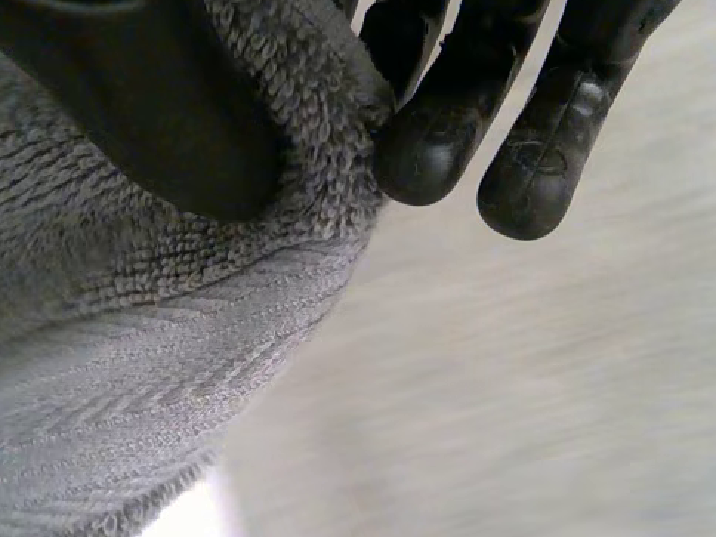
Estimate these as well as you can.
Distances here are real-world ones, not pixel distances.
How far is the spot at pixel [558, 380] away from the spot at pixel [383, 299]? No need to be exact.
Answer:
17 cm.
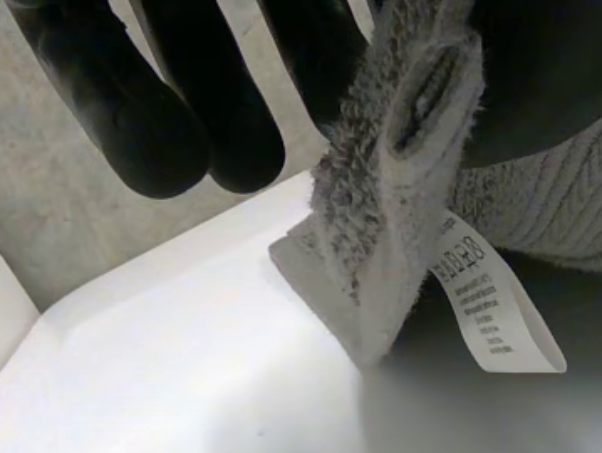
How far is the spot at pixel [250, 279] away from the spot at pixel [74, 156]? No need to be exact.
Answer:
31 cm.
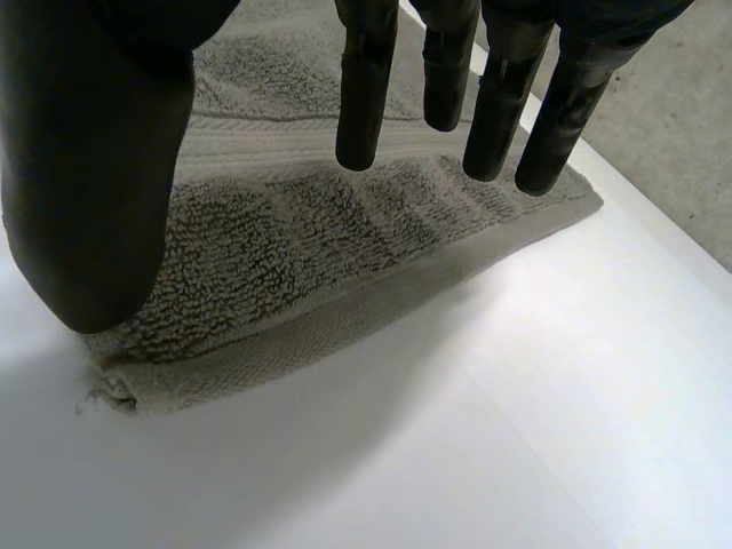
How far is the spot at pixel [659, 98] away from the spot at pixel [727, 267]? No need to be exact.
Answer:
22 cm.
